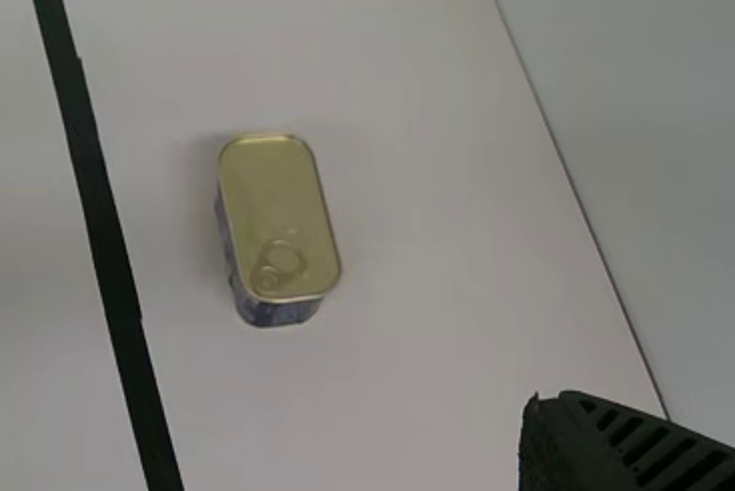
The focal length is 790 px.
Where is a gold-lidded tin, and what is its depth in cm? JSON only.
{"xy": [271, 205], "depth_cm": 42.9}
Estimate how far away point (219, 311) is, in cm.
45.4
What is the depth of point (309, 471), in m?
0.434
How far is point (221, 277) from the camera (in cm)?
46.0
